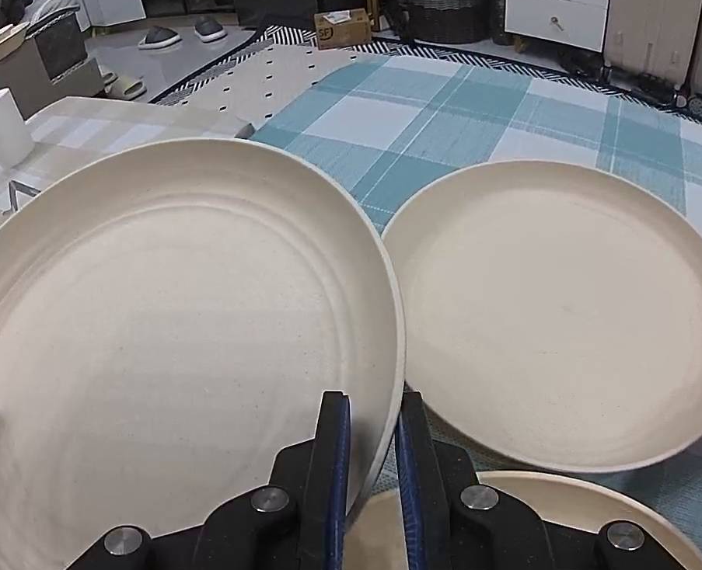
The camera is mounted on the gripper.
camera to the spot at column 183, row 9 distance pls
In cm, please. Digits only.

250.9

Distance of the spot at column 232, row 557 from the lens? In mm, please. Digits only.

61

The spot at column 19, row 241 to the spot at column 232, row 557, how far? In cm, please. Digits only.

18.4

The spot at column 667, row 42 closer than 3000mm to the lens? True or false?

True

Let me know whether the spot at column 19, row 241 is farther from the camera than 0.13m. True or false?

True

